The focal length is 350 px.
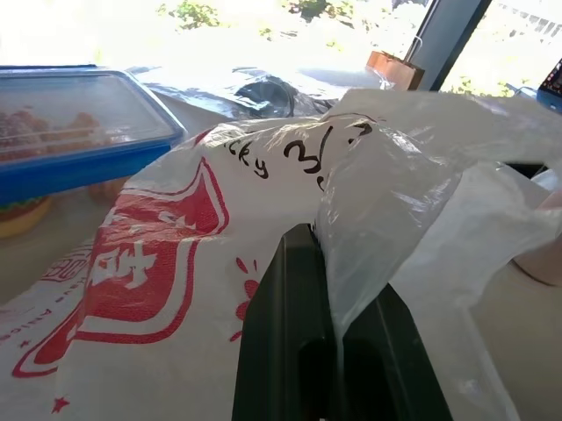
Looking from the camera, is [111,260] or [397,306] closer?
[397,306]

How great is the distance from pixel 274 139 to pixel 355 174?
0.182 ft

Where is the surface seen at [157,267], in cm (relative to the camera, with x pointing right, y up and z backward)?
(-4.6, -2.0, -12.4)

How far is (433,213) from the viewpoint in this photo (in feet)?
0.229

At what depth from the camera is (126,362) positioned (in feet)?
0.324

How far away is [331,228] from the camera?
0.074m

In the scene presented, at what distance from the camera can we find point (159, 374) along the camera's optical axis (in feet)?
0.319

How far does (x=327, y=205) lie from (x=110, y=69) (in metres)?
0.348

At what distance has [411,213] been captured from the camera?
70 millimetres

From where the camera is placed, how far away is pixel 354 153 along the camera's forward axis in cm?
8.9

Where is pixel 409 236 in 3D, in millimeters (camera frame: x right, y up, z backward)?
(24, -5, -68)

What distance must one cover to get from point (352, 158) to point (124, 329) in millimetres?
85

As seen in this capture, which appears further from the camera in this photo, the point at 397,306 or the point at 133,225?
the point at 133,225

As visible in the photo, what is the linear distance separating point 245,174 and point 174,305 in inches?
2.08

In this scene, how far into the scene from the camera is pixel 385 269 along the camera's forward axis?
6.6 cm

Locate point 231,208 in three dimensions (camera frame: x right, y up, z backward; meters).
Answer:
(-0.019, 0.001, -0.127)

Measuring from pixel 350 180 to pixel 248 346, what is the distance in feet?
0.139

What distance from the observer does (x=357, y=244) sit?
6.9 cm

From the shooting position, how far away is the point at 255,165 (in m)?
0.129

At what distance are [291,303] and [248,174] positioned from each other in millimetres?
75

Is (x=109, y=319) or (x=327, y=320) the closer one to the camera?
(x=327, y=320)
